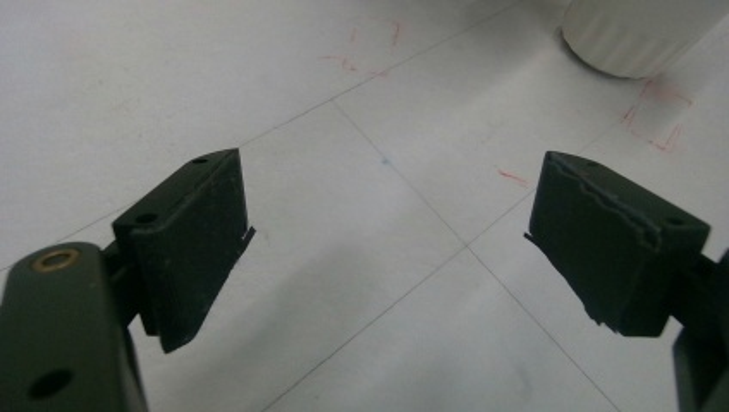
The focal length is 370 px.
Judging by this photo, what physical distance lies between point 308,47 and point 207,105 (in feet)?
0.218

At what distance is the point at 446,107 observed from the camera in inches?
7.78

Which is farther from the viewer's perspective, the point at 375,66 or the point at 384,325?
the point at 375,66

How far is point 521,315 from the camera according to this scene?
0.151m

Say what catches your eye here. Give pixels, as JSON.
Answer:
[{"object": "small white cup", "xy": [631, 33]}]

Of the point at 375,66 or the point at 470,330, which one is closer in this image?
the point at 470,330

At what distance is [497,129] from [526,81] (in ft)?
0.147

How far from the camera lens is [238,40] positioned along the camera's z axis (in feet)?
0.662

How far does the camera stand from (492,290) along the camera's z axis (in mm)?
154

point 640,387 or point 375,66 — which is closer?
point 640,387

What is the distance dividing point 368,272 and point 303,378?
4.6cm

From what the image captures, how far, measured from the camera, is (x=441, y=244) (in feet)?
0.529

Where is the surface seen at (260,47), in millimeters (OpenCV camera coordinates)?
(-56, -86, 202)

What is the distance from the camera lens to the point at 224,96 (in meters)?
0.182

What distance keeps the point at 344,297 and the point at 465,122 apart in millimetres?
111

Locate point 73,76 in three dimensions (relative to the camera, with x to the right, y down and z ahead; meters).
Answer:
(-0.139, -0.062, 0.177)

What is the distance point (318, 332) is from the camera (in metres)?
0.138

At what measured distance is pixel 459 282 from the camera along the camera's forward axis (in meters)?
0.154
